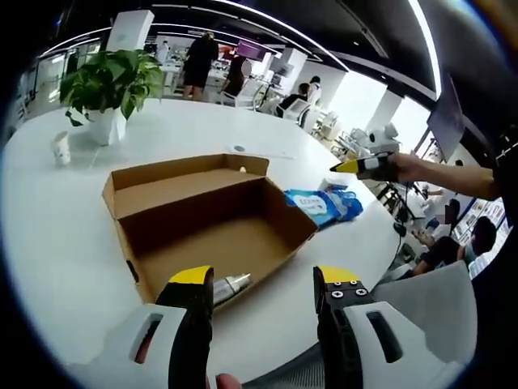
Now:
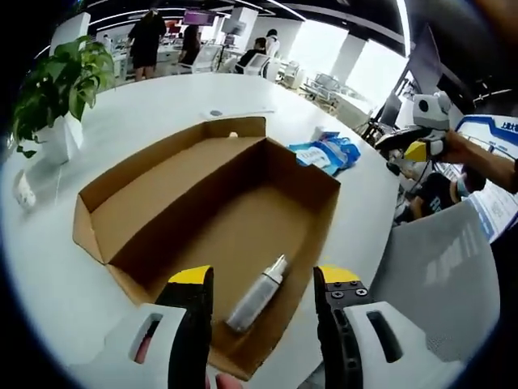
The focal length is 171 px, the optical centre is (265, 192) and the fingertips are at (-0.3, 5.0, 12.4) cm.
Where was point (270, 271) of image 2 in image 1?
[233, 282]
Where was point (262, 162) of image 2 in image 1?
[258, 197]
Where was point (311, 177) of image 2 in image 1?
[294, 218]
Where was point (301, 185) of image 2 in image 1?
[286, 223]
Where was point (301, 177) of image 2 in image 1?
[287, 216]
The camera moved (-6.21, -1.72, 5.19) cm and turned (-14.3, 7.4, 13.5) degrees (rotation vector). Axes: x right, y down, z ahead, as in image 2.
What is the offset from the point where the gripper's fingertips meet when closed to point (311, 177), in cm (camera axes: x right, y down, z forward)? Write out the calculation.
Match in image 1: (294, 218)
Lens distortion: small
Without the rotation = (294, 218) rotated by (14.3, -7.4, -13.5) degrees = (272, 171)
Shift in x = 272 - 311 = -39 px
Pixels from centre = 272 - 265 = 7 px
Depth = (focal length × move right - pixels from centre × move ahead) / shift = (171 × (-6.21) - 7 × 5.19) / (-39) = (-1061.91 - 36.33) / (-39) = -1098.24 / (-39) = 28.2 cm
Right of the camera ≈ 7.8 cm
Down from the camera ≈ -2.5 cm
Offset = (right, down, depth) - fingertips = (7.8, -2.5, 28.2) - (-0.3, 5.0, 12.4) = (8.1, -7.5, 15.8) cm
Is that point where the fingertips would close? no
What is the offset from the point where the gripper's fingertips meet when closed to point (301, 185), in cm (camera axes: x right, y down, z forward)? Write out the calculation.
Match in image 1: (286, 223)
Lens distortion: small
Without the rotation = (286, 223) rotated by (14.3, -7.4, -13.5) degrees = (265, 177)
Shift in x = 265 - 301 = -36 px
Pixels from centre = 265 - 265 = 0 px
Depth = (focal length × move right - pixels from centre × move ahead) / shift = (171 × (-6.21) - 0 × 5.19) / (-36) = (-1061.91 - 0) / (-36) = -1061.91 / (-36) = 29.5 cm
Right of the camera = (x - centre x) × depth / focal length = (301 - 265) × 29.5 / 171 = 6.2 cm
Down from the camera = (y - centre y) × depth / focal length = (185 - 192) × 29.5 / 171 = -1.2 cm
Offset = (right, down, depth) - fingertips = (6.2, -1.2, 29.5) - (-0.3, 5.0, 12.4) = (6.5, -6.2, 17.1) cm
Is that point where the fingertips would close? no
